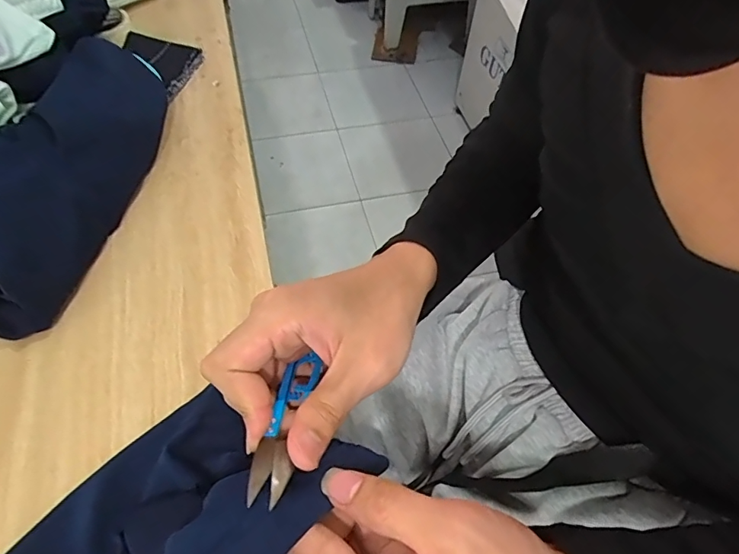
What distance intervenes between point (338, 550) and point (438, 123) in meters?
1.94

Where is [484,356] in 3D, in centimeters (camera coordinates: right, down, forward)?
(10.5, 7.3, 43.5)

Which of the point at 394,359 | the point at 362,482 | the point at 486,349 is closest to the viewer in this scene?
the point at 362,482

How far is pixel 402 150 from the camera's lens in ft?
6.26

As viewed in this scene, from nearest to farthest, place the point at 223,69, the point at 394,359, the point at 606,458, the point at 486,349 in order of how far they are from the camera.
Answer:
the point at 394,359
the point at 606,458
the point at 486,349
the point at 223,69

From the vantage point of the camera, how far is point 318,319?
0.25 metres

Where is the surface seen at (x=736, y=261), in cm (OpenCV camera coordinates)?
(14.9, -0.6, 19.4)

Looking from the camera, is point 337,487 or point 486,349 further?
point 486,349

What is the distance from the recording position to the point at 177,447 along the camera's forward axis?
0.41 m

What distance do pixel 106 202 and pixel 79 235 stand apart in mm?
54

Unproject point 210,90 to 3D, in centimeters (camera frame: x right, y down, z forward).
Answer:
(-24.9, -29.2, 74.7)

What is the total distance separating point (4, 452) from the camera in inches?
17.60

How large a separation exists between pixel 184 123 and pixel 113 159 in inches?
4.75

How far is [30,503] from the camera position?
1.371ft

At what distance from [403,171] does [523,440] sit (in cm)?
158.9

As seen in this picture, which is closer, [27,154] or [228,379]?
[228,379]

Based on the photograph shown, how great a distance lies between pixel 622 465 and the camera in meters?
0.34

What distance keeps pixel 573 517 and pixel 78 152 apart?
65.9 centimetres

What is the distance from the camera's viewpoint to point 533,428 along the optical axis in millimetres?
379

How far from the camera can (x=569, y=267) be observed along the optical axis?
34.7cm

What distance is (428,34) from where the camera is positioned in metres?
2.24

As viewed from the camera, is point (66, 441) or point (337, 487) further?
point (66, 441)

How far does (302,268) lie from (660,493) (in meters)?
1.33
